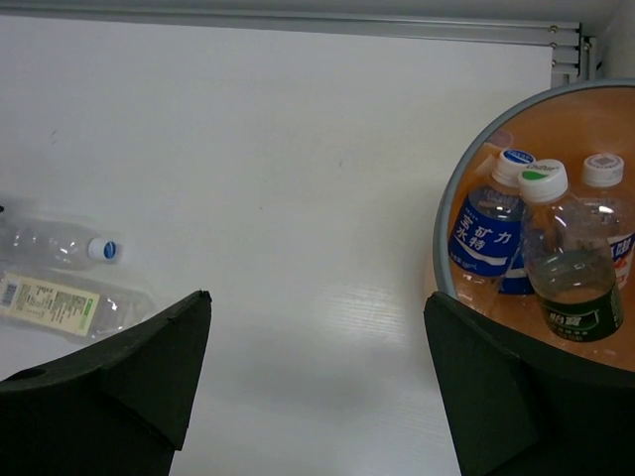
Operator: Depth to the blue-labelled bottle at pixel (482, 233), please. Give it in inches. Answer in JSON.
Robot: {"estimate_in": 14.0}
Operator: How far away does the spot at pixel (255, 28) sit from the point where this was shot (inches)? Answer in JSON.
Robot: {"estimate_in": 24.7}
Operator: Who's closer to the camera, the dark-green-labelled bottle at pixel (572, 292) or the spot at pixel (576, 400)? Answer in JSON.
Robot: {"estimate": "spot at pixel (576, 400)"}
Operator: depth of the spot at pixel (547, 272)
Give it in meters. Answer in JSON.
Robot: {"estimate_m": 0.335}
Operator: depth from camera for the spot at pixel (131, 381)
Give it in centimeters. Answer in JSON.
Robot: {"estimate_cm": 8.6}
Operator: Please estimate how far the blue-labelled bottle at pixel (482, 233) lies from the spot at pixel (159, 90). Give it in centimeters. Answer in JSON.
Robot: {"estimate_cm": 53.9}
